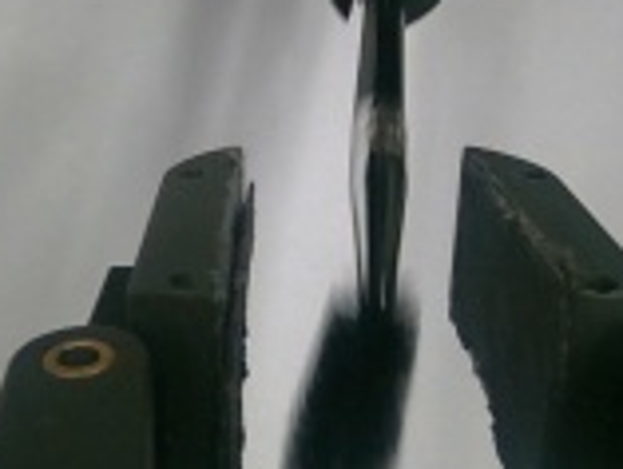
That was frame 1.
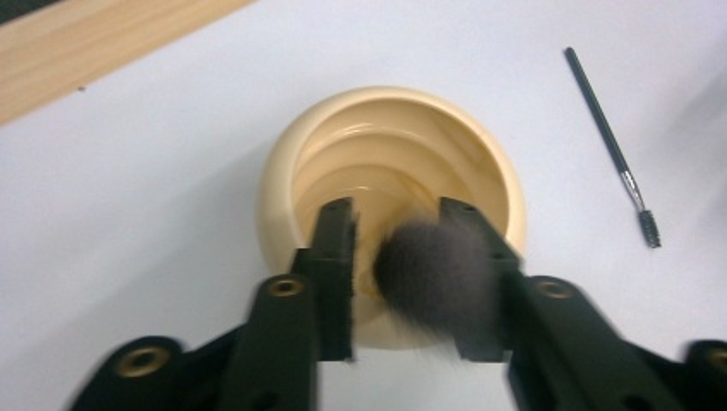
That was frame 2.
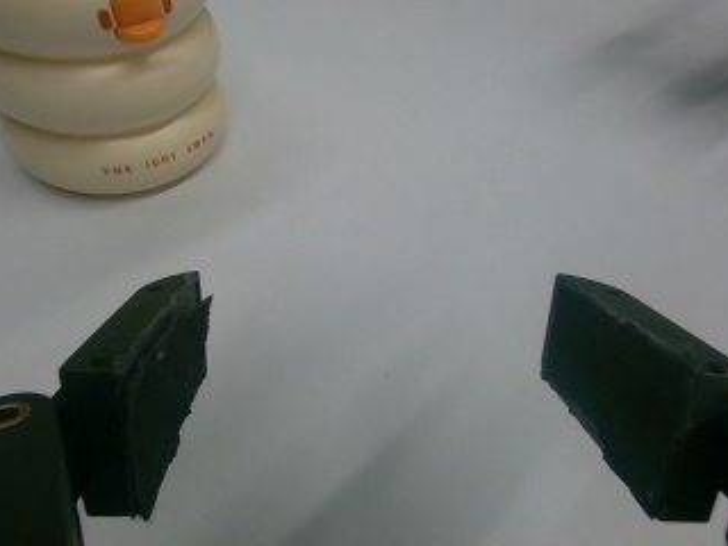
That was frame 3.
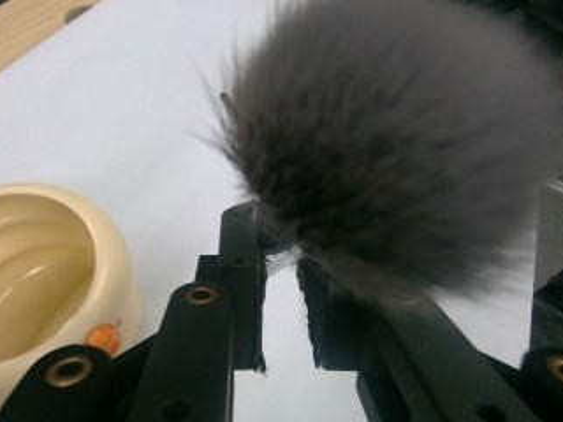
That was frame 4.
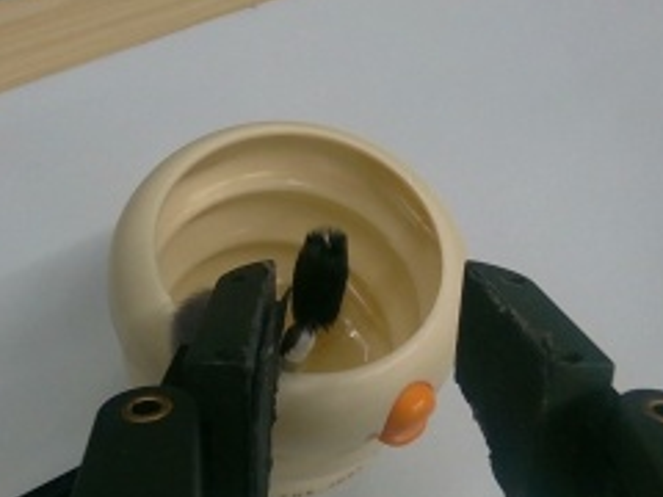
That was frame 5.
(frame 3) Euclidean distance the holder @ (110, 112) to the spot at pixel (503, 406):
18.2 cm
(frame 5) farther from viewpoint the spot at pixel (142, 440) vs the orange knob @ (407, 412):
The orange knob @ (407, 412)
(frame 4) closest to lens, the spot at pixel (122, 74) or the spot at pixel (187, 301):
The spot at pixel (187, 301)
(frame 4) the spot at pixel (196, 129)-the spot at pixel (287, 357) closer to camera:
The spot at pixel (287, 357)
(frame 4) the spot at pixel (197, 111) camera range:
35.2 cm
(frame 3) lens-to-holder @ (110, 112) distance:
18.0 cm
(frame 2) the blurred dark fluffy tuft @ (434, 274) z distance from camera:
8.2 cm
